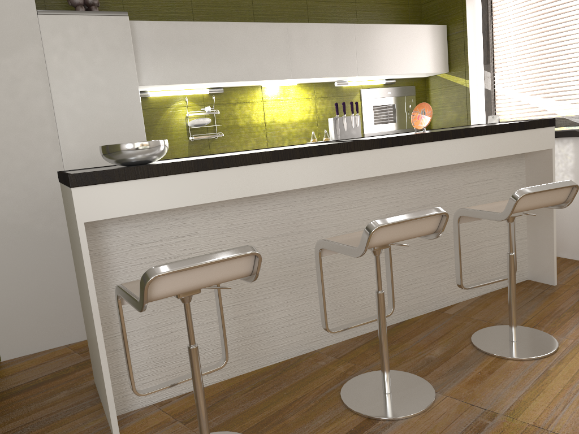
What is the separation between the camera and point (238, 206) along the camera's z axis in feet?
8.22

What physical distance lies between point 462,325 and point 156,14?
3072 millimetres

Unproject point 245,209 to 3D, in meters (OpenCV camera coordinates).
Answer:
(-0.22, -0.04, 2.52)

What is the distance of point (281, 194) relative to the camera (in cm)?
261

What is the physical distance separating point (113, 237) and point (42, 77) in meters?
1.44

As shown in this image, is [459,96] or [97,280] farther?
[459,96]

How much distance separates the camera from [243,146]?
421cm

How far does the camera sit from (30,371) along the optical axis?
2907 millimetres

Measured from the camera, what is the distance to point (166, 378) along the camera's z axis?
2.41 metres

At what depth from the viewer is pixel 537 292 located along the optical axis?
335 centimetres

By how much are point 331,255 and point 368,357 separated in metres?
0.58

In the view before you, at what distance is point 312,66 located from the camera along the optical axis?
4071 millimetres

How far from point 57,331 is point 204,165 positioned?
1812mm

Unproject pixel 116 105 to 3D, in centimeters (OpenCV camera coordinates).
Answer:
(-113, -73, 327)

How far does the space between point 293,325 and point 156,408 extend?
81 cm

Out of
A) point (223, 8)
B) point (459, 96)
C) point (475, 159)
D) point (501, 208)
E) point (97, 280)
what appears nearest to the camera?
point (97, 280)

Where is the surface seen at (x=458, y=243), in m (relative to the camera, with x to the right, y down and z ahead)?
(0.89, 0.14, 2.64)

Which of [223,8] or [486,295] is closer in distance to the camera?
[486,295]

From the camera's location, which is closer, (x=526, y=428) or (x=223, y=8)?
(x=526, y=428)

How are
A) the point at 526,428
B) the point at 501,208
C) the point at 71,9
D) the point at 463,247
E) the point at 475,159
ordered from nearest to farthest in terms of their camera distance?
the point at 526,428 < the point at 501,208 < the point at 475,159 < the point at 463,247 < the point at 71,9

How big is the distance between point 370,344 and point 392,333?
189 millimetres

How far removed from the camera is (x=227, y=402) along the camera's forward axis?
2340 millimetres

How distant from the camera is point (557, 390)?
7.09 feet
